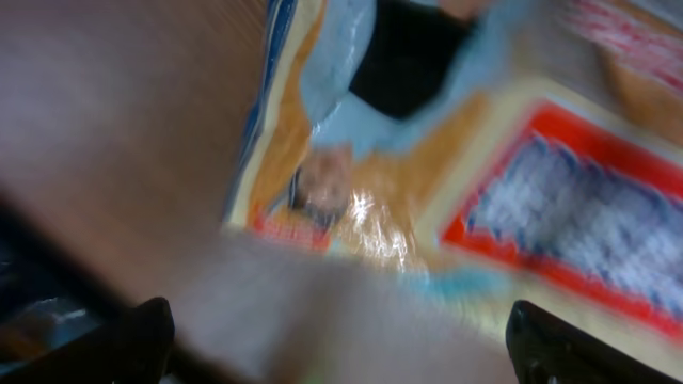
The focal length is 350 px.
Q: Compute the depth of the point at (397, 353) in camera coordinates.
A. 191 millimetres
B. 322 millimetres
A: A
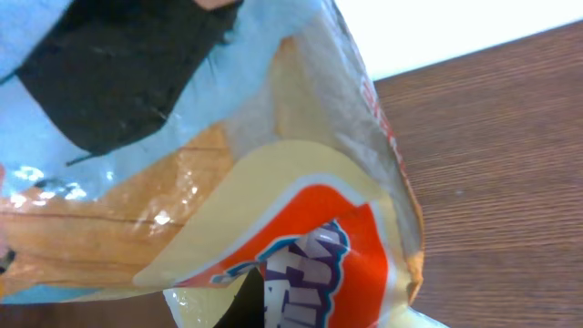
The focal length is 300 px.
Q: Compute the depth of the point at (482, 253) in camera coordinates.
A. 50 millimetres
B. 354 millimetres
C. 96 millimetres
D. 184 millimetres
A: D
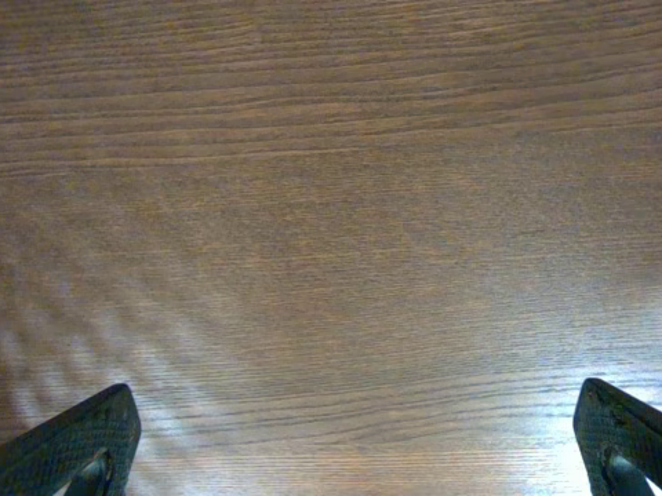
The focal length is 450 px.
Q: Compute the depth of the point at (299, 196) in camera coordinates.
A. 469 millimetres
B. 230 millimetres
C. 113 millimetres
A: B
